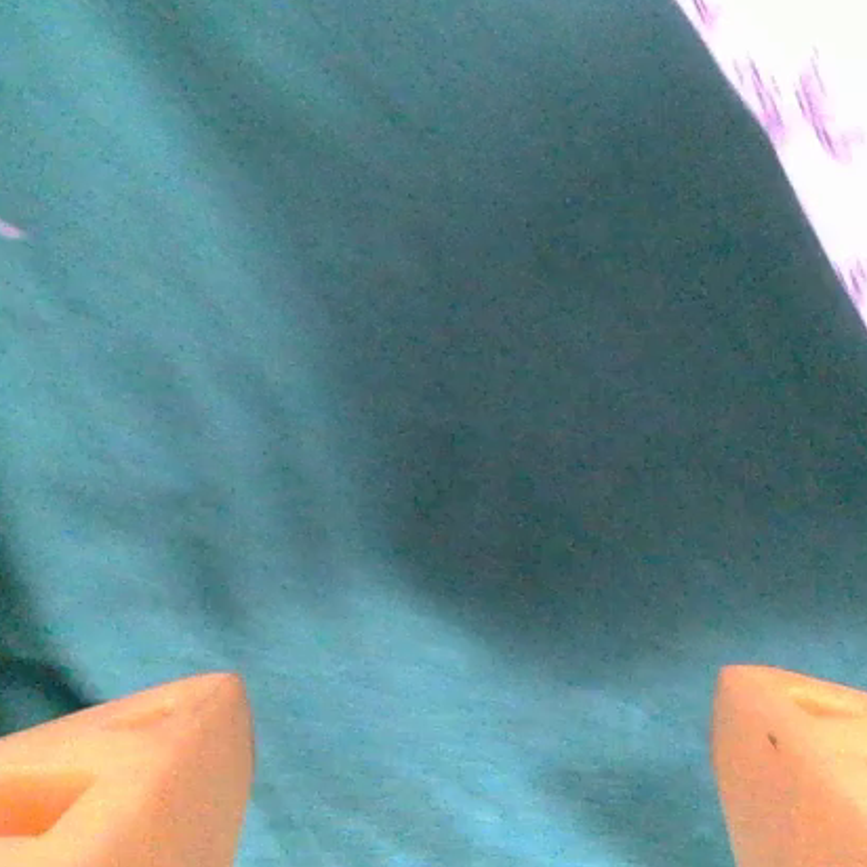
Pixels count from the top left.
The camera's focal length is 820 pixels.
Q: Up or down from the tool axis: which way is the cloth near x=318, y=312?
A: up
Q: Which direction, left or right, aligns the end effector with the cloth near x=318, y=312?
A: left
